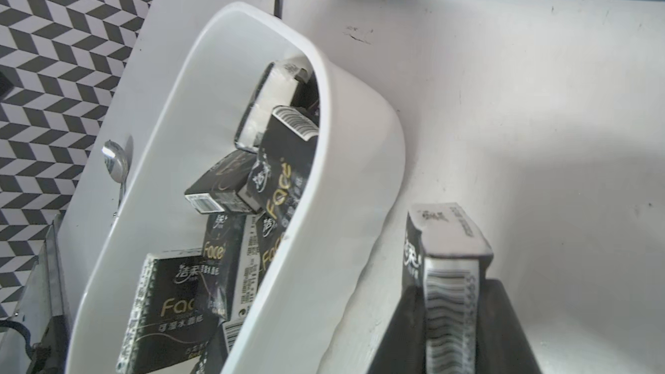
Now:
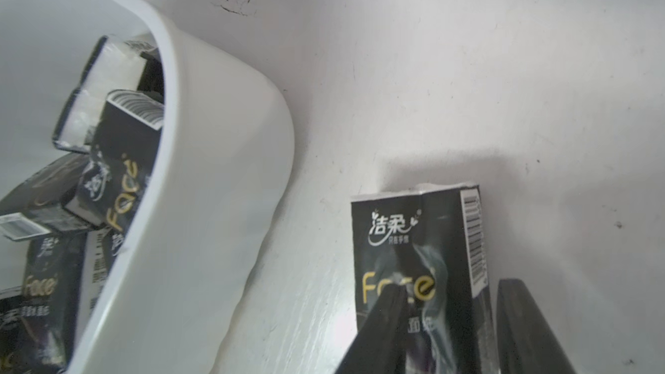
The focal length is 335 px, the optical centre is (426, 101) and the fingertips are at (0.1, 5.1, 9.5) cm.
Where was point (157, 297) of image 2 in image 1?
[301, 279]
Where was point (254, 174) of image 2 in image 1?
[374, 185]
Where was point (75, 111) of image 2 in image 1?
[249, 120]
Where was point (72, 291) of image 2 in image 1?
[234, 259]
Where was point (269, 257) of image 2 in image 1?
[378, 258]
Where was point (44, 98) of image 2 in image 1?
[227, 107]
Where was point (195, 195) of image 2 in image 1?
[334, 200]
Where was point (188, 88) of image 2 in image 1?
[335, 111]
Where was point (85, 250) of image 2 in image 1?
[244, 228]
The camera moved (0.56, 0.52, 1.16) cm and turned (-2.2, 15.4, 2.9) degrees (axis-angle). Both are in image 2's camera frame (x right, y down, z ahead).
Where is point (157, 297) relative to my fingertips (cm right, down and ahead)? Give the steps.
In image 1: (301, 279)
Lens distortion: small
With the camera's turn undone = (301, 279) rotated by (2.2, -15.4, -2.9) degrees = (199, 297)
Shift in x = 199 - 157 = 42 px
Pixels from centre = 199 - 426 = -227 px
Depth = (focal length × move right - pixels from centre × move ahead) / shift = (335 × 0.56 - (-227) × 1.16) / 42 = (187.6 - (-263.32)) / 42 = 450.92 / 42 = 10.7 cm
Right of the camera ≈ -8.7 cm
Down from the camera ≈ 5.9 cm
From the fingertips = (right, down, depth) - fingertips = (-8.7, 5.9, 10.7) - (0.1, 5.1, 9.5) = (-8.8, 0.8, 1.2) cm
Between the fingers? no
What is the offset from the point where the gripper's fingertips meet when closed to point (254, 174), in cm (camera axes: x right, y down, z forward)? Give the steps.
In image 1: (374, 185)
Lens distortion: small
With the camera's turn undone = (374, 185) rotated by (2.2, -15.4, -2.9) degrees = (281, 183)
Shift in x = 281 - 254 = 27 px
Pixels from centre = 281 - 426 = -145 px
Depth = (focal length × move right - pixels from centre × move ahead) / shift = (335 × 0.56 - (-145) × 1.16) / 27 = (187.6 - (-168.2)) / 27 = 355.8 / 27 = 13.2 cm
Right of the camera ≈ -6.8 cm
Down from the camera ≈ 2.7 cm
From the fingertips = (right, down, depth) - fingertips = (-6.8, 2.7, 13.2) - (0.1, 5.1, 9.5) = (-6.9, -2.4, 3.7) cm
Between the fingers? no
